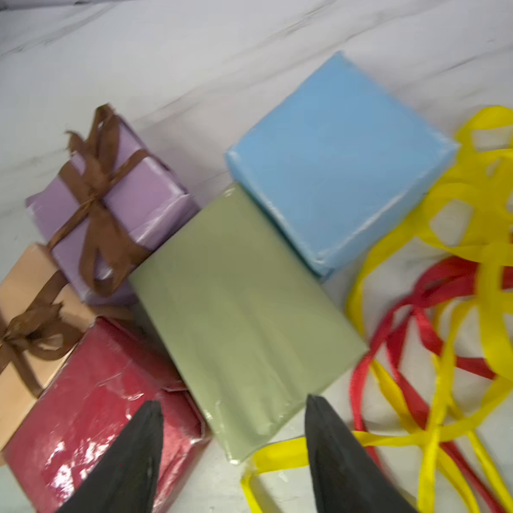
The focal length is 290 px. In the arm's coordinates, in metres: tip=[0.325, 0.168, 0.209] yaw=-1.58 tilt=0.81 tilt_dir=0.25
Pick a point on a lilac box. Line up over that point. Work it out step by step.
Lilac box: at (145, 199)
Where the gripper would land: (277, 379)
Gap right in the image ~ -0.113 m
Gap up in the image ~ 0.143 m
Image right, in the arm's axes = (cos(yaw), sin(yaw)) = (cos(-1.58), sin(-1.58)) = (-0.009, -1.000)
Image up, in the arm's axes = (-sin(yaw), cos(yaw)) = (1.000, -0.009)
Move = gap right * image right + gap up * image up = -0.113 * (-0.009, -1.000) + 0.143 * (1.000, -0.009) = (0.144, 0.112) m
Goal = tip + move = (0.325, 0.168) + (0.144, 0.112) = (0.469, 0.280) m
Distance to move = sqrt(0.144**2 + 0.112**2) = 0.182 m
Lined up already (within 0.02 m)? 0.182 >= 0.02, so no
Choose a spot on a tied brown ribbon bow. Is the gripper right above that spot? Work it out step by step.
Tied brown ribbon bow: at (15, 332)
Where the gripper would land: (277, 379)
Gap right in the image ~ -0.255 m
Gap up in the image ~ 0.032 m
Image right, in the arm's axes = (cos(yaw), sin(yaw)) = (cos(-1.58), sin(-1.58)) = (-0.009, -1.000)
Image up, in the arm's axes = (-sin(yaw), cos(yaw)) = (1.000, -0.009)
Move = gap right * image right + gap up * image up = -0.255 * (-0.009, -1.000) + 0.032 * (1.000, -0.009) = (0.034, 0.255) m
Goal = tip + move = (0.325, 0.168) + (0.034, 0.255) = (0.359, 0.423) m
Distance to move = sqrt(0.034**2 + 0.255**2) = 0.257 m
Lined up (within 0.02 m)? 0.257 >= 0.02, so no
